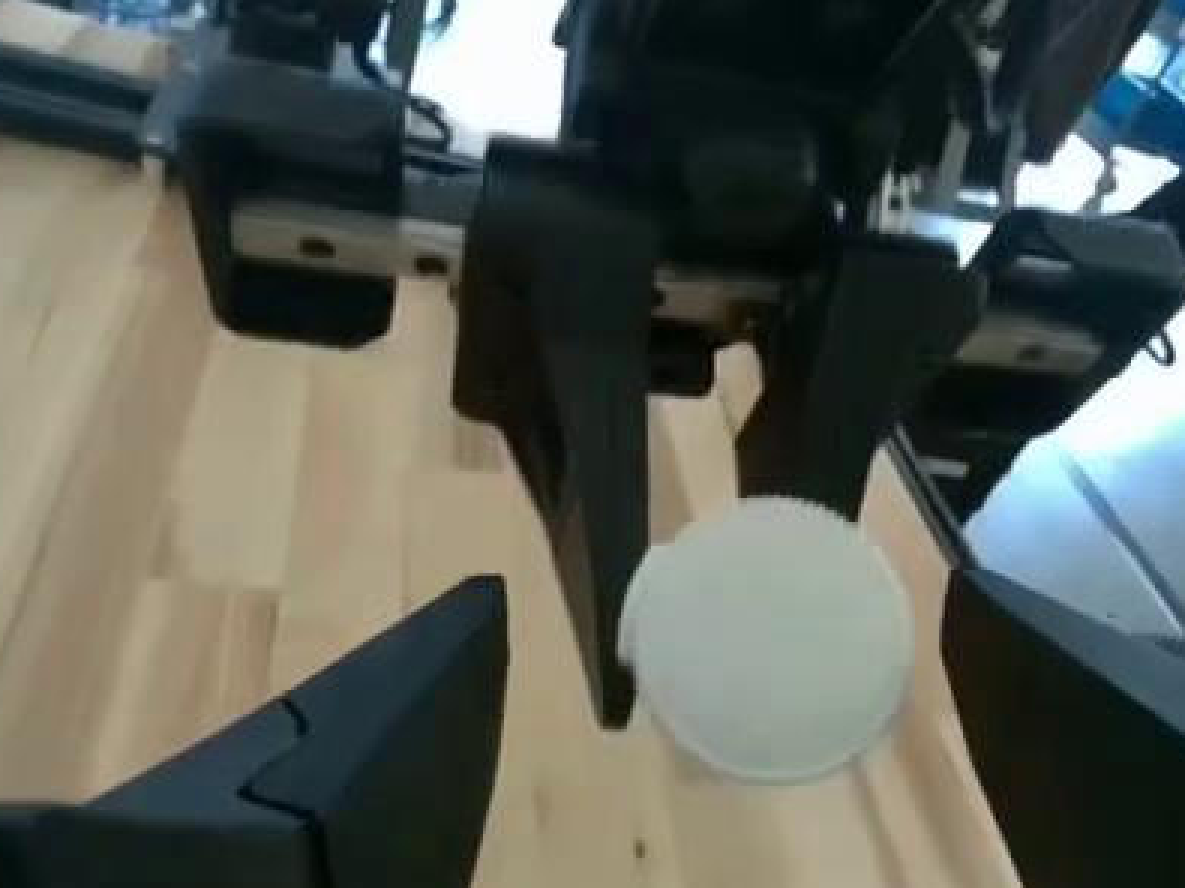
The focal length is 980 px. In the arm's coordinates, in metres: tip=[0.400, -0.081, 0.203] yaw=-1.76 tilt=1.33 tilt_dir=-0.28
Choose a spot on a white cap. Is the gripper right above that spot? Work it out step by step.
White cap: pixel (763, 640)
Spot straight below the gripper: below the image
Gap right in the image ~ -0.004 m
Gap up in the image ~ -0.018 m (measured in the arm's xy plane; from this camera angle, the point appears above the landing spot)
Image right, in the arm's axes = (cos(yaw), sin(yaw)) = (cos(-1.76), sin(-1.76)) = (-0.188, -0.982)
Image up, in the arm's axes = (-sin(yaw), cos(yaw)) = (0.982, -0.188)
Move = gap right * image right + gap up * image up = -0.004 * (-0.188, -0.982) + (-0.018) * (0.982, -0.188) = (-0.017, 0.007) m
New position = tip + move = (0.400, -0.081) + (-0.017, 0.007) = (0.383, -0.074) m
Distance to move = sqrt((-0.017)**2 + 0.007**2) = 0.018 m
Lined up (within 0.02 m)? 0.018 < 0.02, so yes
